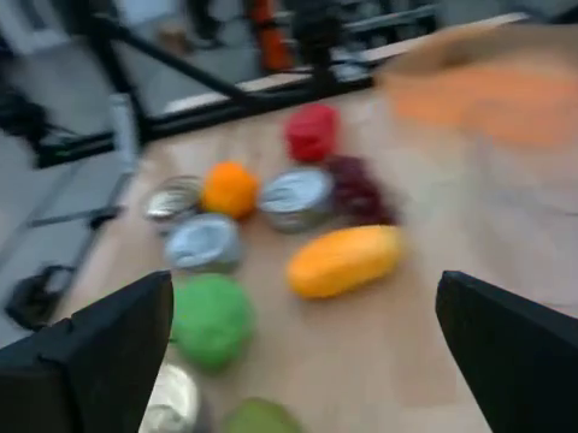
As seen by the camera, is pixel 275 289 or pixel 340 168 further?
pixel 340 168

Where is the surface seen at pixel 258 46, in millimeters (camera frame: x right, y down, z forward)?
(-203, -1101, 2506)

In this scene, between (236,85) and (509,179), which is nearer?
(509,179)

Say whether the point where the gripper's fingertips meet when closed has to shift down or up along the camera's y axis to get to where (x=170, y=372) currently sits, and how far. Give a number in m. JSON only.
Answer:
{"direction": "down", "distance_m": 0.105}

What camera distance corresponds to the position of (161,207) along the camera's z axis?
1.595 ft

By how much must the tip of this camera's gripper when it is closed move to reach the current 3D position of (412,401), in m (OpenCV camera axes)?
(0.085, 0.114, 0.175)

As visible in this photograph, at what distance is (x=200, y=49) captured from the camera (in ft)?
10.14

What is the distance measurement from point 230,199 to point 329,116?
18.3cm

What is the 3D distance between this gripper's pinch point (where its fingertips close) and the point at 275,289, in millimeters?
292

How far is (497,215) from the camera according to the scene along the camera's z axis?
0.40 m

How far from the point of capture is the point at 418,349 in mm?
313

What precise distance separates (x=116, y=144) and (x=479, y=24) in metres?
0.70

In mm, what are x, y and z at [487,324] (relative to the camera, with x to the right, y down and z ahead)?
(43, 23, 86)

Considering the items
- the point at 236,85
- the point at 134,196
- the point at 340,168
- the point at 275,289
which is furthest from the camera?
the point at 236,85

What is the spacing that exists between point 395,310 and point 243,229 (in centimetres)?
21.4

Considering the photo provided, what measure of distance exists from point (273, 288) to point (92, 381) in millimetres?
337

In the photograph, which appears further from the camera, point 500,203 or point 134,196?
point 134,196

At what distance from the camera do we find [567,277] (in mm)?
328

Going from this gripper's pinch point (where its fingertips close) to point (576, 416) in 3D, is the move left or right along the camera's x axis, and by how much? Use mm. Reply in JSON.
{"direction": "right", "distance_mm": 43}

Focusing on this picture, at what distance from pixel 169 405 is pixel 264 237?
222 millimetres

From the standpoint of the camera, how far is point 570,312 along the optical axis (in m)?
0.31

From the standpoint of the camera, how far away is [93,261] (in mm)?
510

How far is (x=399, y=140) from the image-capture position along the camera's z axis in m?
0.55

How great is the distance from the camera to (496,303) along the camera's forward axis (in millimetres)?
84

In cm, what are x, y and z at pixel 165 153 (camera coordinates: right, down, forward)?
(-23.1, -11.8, 71.2)

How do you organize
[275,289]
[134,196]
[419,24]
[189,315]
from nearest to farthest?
[189,315] → [275,289] → [134,196] → [419,24]

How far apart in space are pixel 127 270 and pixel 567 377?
1.586 feet
